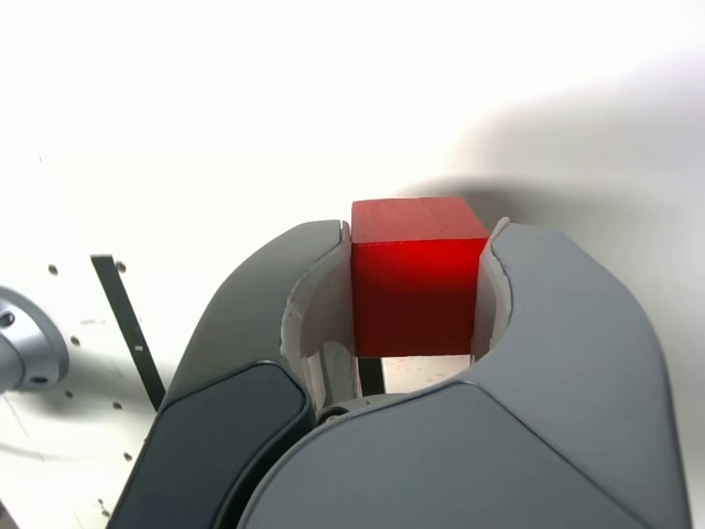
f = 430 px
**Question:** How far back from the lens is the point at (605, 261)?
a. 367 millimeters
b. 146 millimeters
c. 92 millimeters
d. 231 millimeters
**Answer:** d.

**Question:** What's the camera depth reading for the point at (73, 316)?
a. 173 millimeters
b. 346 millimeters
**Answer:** b.

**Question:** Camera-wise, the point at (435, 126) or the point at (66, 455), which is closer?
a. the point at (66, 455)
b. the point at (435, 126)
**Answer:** b.

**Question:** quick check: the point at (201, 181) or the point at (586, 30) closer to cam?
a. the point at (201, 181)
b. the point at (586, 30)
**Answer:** b.

